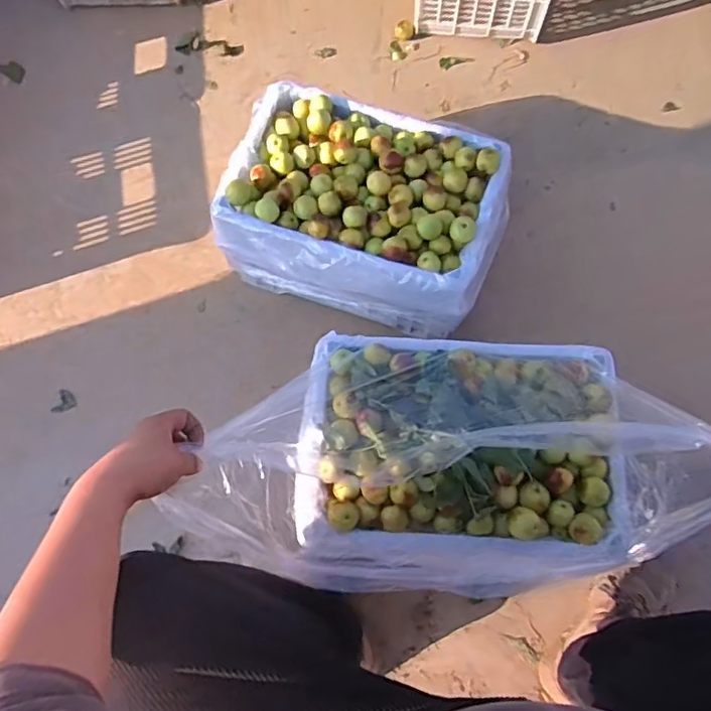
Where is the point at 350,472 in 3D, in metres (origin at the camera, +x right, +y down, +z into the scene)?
(-0.006, 0.150, 0.731)

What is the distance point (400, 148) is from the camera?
89.6 centimetres

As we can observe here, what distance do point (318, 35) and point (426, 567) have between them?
1.098m

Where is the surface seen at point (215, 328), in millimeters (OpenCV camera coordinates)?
(-257, -49, 1049)

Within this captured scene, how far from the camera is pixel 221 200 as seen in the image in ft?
2.829

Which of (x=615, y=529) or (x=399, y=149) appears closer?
(x=615, y=529)

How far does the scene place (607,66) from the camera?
113.9cm

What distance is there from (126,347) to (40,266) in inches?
9.58

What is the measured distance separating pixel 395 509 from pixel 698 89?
969mm

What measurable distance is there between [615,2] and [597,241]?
0.493 metres

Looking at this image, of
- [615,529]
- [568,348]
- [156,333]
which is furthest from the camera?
[156,333]

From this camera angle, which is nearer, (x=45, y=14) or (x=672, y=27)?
(x=672, y=27)

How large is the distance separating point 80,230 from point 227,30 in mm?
534

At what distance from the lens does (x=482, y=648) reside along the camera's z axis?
2.864 feet

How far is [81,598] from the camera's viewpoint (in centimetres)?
44.4

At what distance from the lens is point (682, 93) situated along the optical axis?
1.092 metres

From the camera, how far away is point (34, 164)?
1138 millimetres

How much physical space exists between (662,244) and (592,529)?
0.763m

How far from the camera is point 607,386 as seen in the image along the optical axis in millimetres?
762

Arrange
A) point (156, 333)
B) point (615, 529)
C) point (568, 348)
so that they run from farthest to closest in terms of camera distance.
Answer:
1. point (156, 333)
2. point (568, 348)
3. point (615, 529)

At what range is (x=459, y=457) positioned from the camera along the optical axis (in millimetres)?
703

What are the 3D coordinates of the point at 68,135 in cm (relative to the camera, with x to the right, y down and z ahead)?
(-58.2, -44.7, 116.5)

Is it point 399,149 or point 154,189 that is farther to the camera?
point 154,189
